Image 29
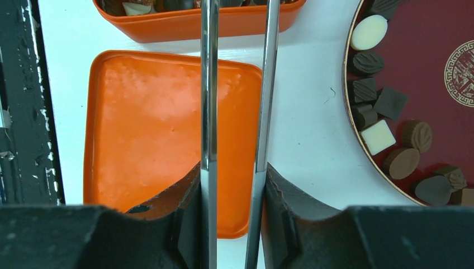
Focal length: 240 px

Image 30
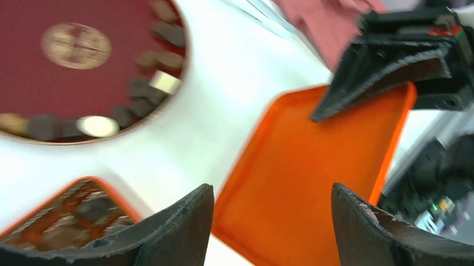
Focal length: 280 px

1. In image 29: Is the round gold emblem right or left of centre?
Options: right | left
right
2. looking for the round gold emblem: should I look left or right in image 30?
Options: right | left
left
